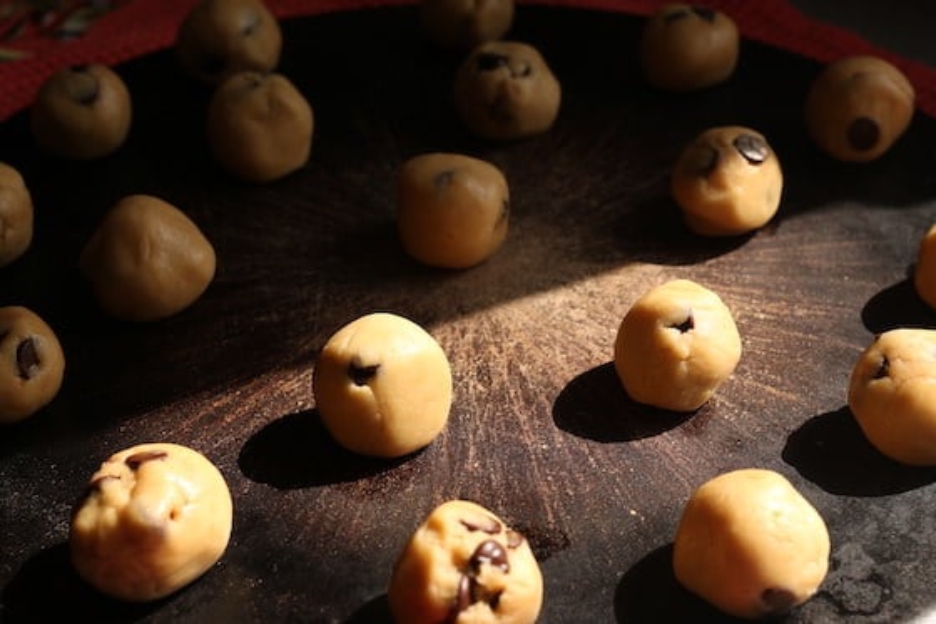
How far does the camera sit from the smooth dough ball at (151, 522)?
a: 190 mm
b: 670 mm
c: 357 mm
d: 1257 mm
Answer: c
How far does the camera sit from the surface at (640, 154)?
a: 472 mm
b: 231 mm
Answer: a
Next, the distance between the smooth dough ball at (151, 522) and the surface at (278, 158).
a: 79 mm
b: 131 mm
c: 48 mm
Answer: b
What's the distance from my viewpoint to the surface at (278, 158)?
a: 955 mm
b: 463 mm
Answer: b
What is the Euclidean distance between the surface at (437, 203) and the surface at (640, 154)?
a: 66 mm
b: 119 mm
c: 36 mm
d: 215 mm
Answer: a
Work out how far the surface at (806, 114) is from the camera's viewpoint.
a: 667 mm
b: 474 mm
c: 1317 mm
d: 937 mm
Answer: b
